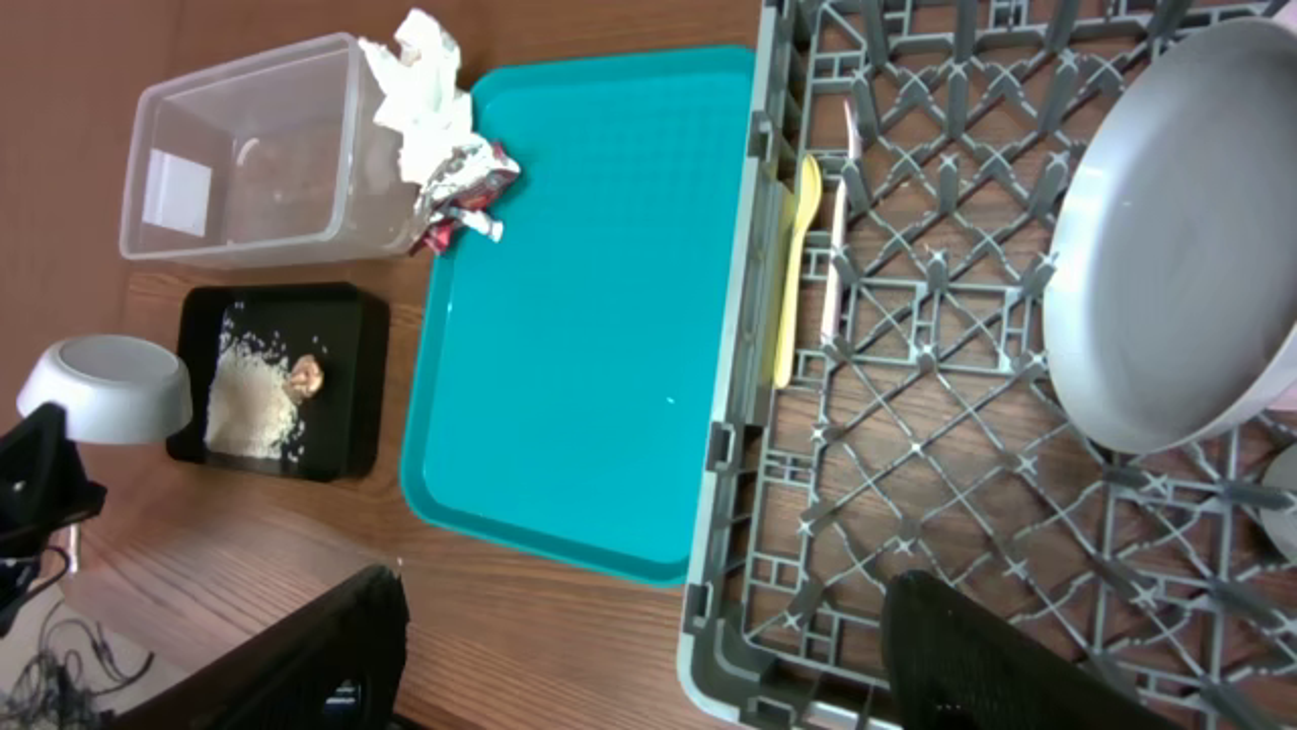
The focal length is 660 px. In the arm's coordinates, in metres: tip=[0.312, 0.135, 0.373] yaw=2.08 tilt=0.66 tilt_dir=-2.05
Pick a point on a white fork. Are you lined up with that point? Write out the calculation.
White fork: pixel (842, 203)
Where the gripper would land if it went straight down: (864, 472)
Gap right in the image ≈ -0.007 m
Gap up in the image ≈ 0.174 m
Image right, in the arm's axes = (cos(yaw), sin(yaw)) = (cos(2.08), sin(2.08)) = (-0.487, 0.873)
Image up, in the arm's axes = (-sin(yaw), cos(yaw)) = (-0.873, -0.487)
Move = gap right · image right + gap up · image up = -0.007 · (-0.487, 0.873) + 0.174 · (-0.873, -0.487) = (-0.148, -0.091) m
Goal = tip + move = (0.312, 0.135) + (-0.148, -0.091) = (0.164, 0.044) m
Distance to move = √((-0.148)² + (-0.091)²) = 0.174 m
Lined up (within 0.02 m)? 0.174 ≥ 0.02, so no
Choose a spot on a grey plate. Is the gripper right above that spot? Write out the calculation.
Grey plate: pixel (1176, 244)
Where the gripper would land if it went straight down: (864, 472)
Gap right in the image ≈ 0.150 m
Gap up in the image ≈ 0.113 m
Image right, in the arm's axes = (cos(yaw), sin(yaw)) = (cos(2.08), sin(2.08)) = (-0.487, 0.873)
Image up, in the arm's axes = (-sin(yaw), cos(yaw)) = (-0.873, -0.487)
Move = gap right · image right + gap up · image up = 0.150 · (-0.487, 0.873) + 0.113 · (-0.873, -0.487) = (-0.172, 0.076) m
Goal = tip + move = (0.312, 0.135) + (-0.172, 0.076) = (0.140, 0.211) m
Distance to move = √((-0.172)² + 0.076²) = 0.188 m
Lined up (within 0.02 m)? 0.188 ≥ 0.02, so no
